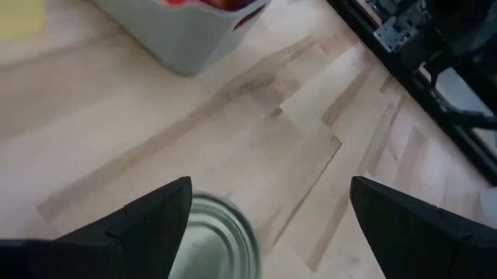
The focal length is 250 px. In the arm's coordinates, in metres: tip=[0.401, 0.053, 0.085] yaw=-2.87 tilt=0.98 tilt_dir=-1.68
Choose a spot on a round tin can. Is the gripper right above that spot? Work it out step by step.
Round tin can: at (218, 252)
Going straight down, the gripper lands at: (199, 227)
Gap right in the image ≈ 0.017 m
Gap up in the image ≈ -0.016 m
Image right, in the arm's axes = (cos(yaw), sin(yaw)) = (cos(-2.87), sin(-2.87)) = (-0.963, -0.268)
Image up, in the arm's axes = (-sin(yaw), cos(yaw)) = (0.268, -0.963)
Move = gap right × image right + gap up × image up = 0.017 × (-0.963, -0.268) + (-0.016) × (0.268, -0.963) = (-0.021, 0.011) m
Target = tip + move = (0.401, 0.053) + (-0.021, 0.011) = (0.380, 0.064) m
Distance to move = √((-0.021)² + 0.011²) = 0.024 m
Lined up (within 0.02 m)? 0.024 ≥ 0.02, so no
